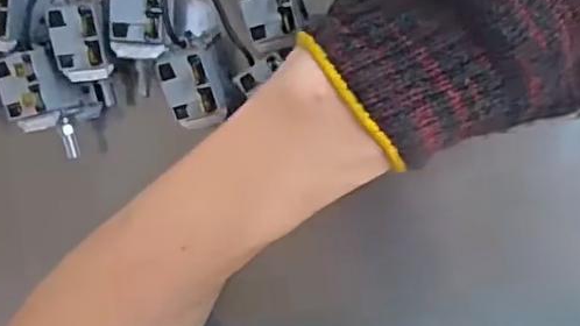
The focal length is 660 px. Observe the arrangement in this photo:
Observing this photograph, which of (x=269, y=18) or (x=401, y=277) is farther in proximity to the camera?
(x=401, y=277)

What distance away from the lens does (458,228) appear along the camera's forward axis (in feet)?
1.753

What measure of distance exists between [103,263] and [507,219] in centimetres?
36.0

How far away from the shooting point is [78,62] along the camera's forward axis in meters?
0.304

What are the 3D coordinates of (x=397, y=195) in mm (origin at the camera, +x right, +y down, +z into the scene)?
(88, 26, 535)

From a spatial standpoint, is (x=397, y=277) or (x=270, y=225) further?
(x=397, y=277)

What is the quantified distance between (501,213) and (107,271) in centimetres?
35.8

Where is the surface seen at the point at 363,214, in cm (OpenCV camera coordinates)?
(5.9, 4.1, 52.4)

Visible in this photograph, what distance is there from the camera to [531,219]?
1.720ft

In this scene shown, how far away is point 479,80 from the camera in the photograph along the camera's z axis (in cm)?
23.2

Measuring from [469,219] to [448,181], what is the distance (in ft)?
0.116

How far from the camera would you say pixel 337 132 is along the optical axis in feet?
0.787

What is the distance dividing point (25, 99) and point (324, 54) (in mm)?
153

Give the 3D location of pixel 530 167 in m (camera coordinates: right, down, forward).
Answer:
(0.193, 0.003, 0.524)

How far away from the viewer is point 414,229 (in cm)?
53.3

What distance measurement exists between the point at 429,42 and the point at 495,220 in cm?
33.7

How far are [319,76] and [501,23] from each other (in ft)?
0.209

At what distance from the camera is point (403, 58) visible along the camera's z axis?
0.750ft

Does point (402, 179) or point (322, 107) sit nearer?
point (322, 107)

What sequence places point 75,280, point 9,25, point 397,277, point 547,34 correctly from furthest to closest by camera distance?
point 397,277
point 9,25
point 75,280
point 547,34

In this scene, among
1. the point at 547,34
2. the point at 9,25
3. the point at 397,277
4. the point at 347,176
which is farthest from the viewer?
the point at 397,277

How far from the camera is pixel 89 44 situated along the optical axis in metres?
0.301

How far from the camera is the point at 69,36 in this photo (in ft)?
0.983
